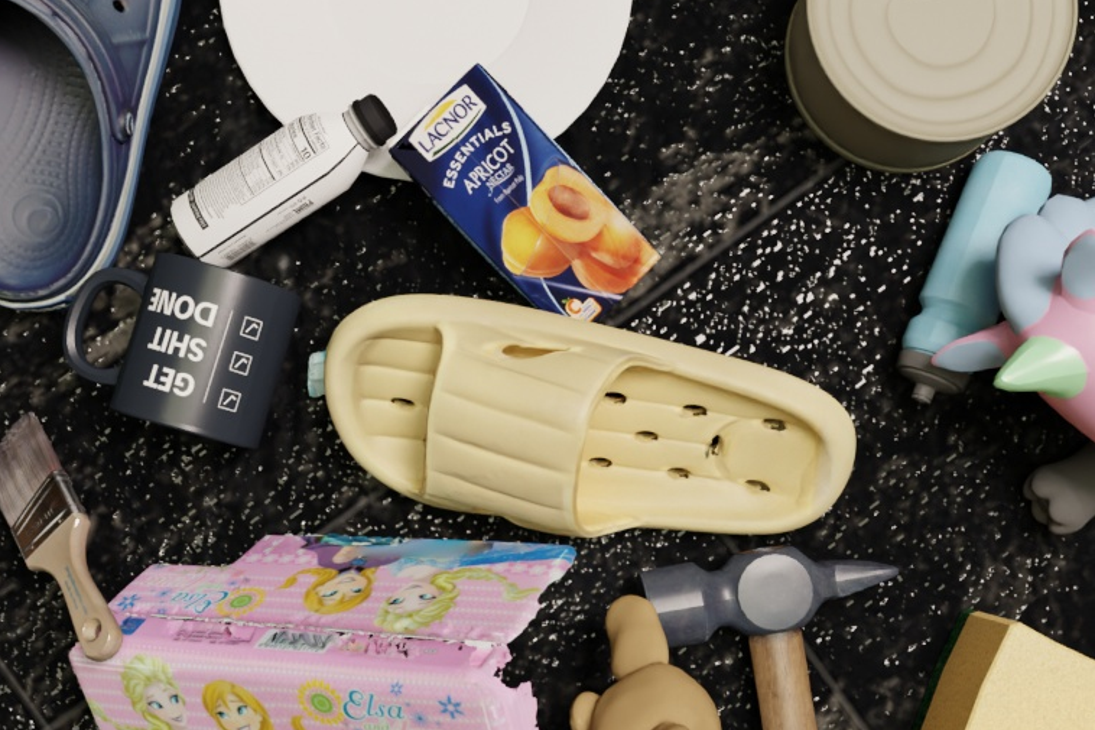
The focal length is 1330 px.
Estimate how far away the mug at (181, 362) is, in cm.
63.9
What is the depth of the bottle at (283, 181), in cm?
64.6
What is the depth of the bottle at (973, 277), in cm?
66.7
